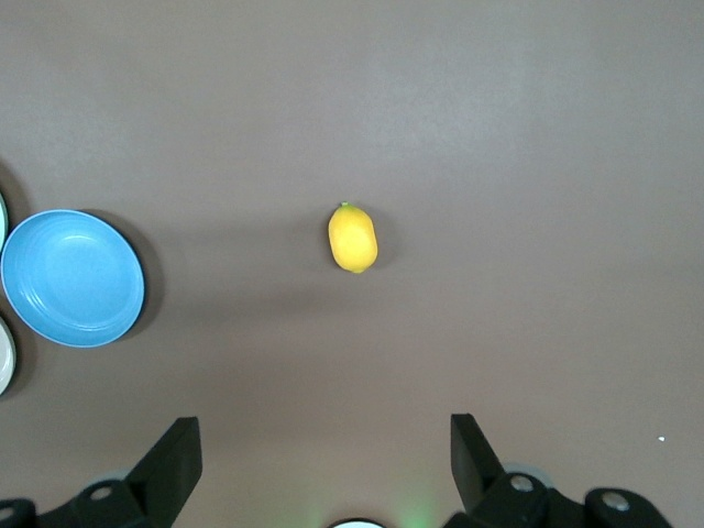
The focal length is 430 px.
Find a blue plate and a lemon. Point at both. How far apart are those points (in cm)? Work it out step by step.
Blue plate: pixel (72, 277), depth ~ 59.6 cm
Lemon: pixel (353, 238), depth ~ 51.8 cm
Difference across the image ~ 40.1 cm
Depth difference = 59.6 - 51.8 = 7.8 cm
Total distance = sqrt(difference across the image**2 + depth difference**2) = sqrt(40.1**2 + 7.8**2) = 40.9 cm
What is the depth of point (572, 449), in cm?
64.8
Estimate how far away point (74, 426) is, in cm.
66.2
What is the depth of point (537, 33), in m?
0.520
